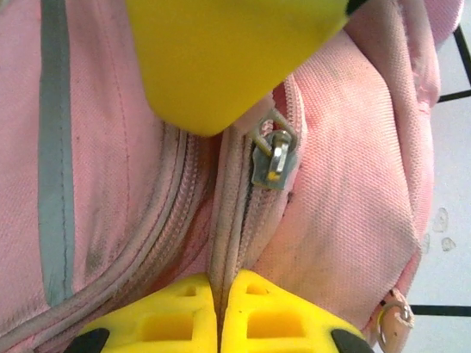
**If you stood in front of the camera looking at it, would the backpack seen at (108, 203) be on your right?**
Yes.

**Want the backpack seen at (108, 203) farther from the image centre? Push it from which side, right or left?**
Right.

